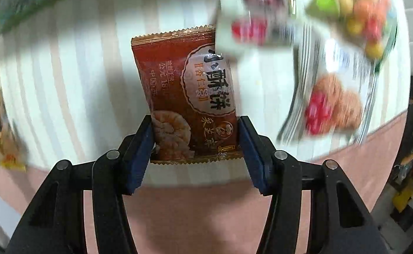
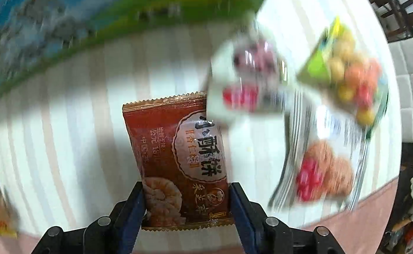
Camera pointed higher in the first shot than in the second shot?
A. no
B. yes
A. no
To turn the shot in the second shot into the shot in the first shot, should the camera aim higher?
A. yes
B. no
B. no
